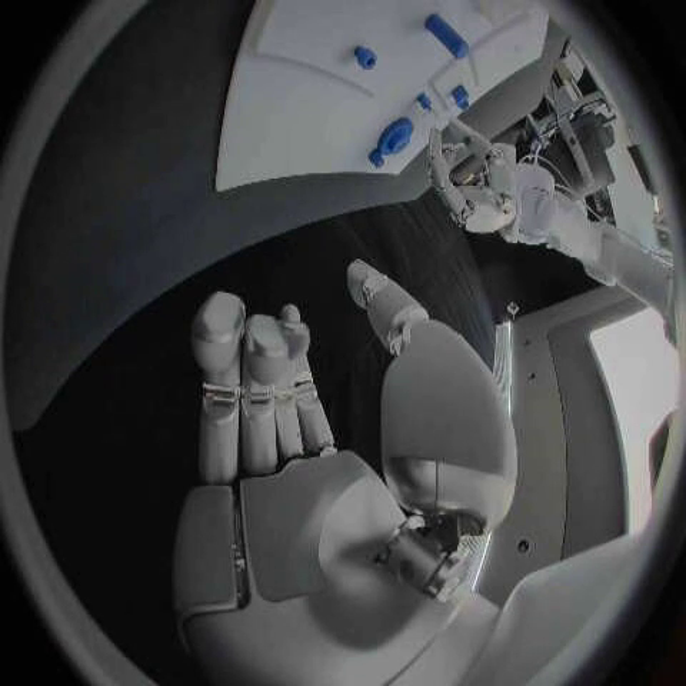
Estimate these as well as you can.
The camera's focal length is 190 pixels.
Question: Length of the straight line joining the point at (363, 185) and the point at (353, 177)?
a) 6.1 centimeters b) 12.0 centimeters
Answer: a) 6.1 centimeters

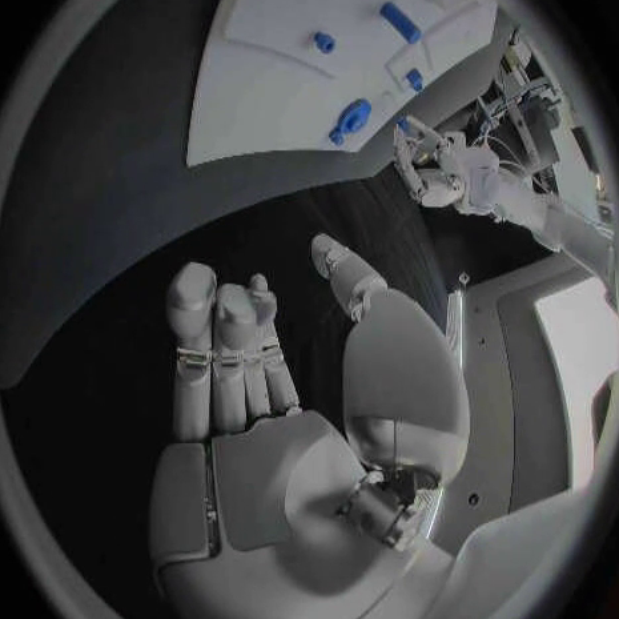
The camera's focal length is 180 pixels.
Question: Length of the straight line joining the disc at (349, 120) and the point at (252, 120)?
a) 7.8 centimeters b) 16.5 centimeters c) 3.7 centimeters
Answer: b) 16.5 centimeters

